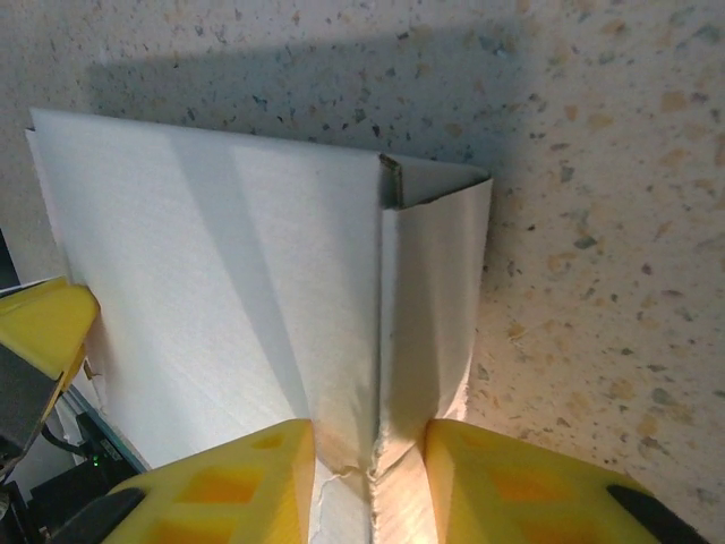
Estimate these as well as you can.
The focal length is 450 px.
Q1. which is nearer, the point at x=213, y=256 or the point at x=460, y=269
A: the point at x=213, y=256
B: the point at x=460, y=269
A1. B: the point at x=460, y=269

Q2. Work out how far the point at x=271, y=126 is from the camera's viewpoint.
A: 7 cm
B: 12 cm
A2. B: 12 cm

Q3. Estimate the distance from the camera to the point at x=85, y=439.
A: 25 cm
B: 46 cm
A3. B: 46 cm

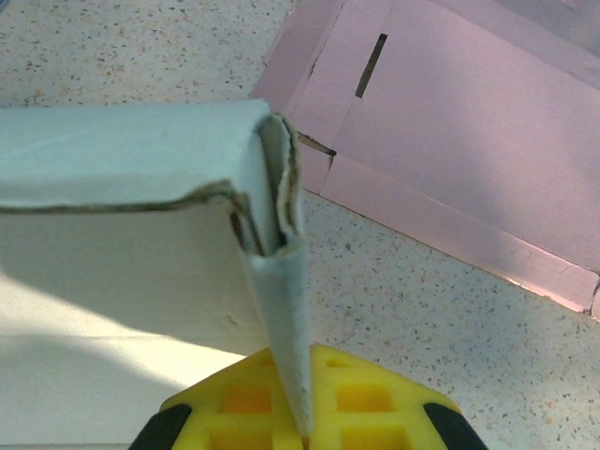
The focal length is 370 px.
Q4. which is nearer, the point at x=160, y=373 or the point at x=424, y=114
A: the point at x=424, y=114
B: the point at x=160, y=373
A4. B: the point at x=160, y=373

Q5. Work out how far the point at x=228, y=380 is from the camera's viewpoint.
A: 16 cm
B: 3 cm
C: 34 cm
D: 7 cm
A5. D: 7 cm

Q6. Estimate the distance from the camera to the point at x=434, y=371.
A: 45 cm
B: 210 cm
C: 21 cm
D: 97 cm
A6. C: 21 cm

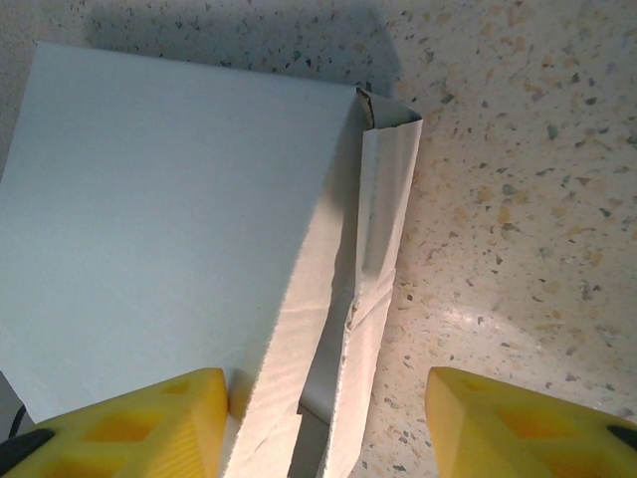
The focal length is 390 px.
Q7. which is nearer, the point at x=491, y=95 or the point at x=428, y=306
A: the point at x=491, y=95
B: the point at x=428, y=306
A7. A: the point at x=491, y=95

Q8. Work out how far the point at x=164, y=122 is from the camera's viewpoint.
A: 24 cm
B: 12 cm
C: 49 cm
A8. B: 12 cm

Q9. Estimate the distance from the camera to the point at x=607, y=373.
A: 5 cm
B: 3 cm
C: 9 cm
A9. C: 9 cm

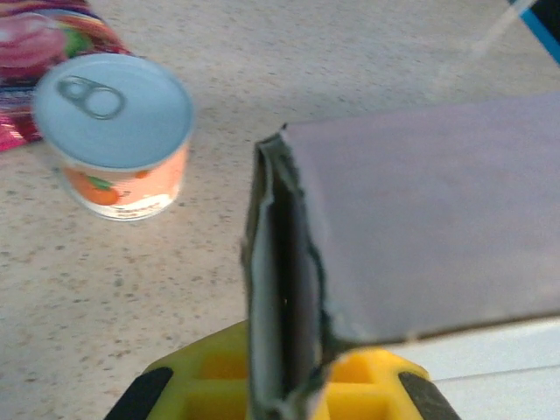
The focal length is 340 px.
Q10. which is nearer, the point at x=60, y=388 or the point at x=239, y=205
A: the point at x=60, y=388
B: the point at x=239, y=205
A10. A: the point at x=60, y=388

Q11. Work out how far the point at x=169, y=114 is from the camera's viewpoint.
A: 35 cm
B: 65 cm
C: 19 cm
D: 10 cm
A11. C: 19 cm

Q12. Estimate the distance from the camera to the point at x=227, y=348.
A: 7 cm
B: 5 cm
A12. A: 7 cm

